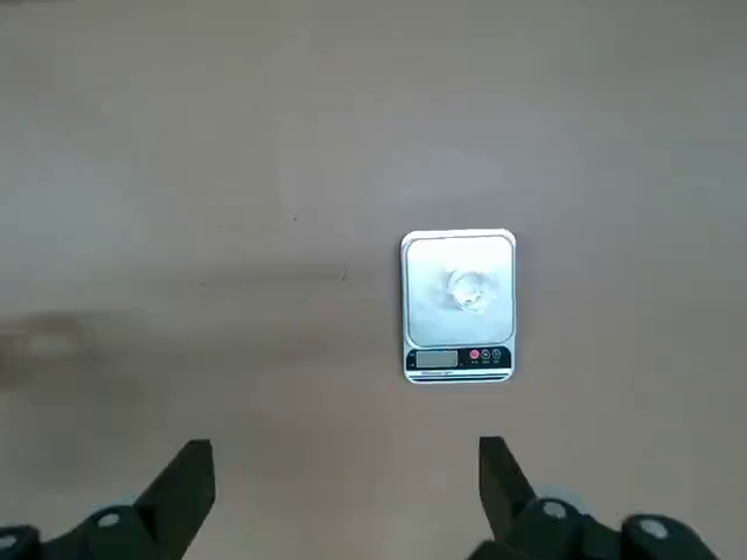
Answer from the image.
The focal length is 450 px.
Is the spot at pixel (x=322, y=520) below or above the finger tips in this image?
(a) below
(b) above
(a) below
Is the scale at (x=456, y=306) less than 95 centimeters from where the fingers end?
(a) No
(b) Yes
(b) Yes
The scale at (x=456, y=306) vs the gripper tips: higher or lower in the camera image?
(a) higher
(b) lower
(a) higher
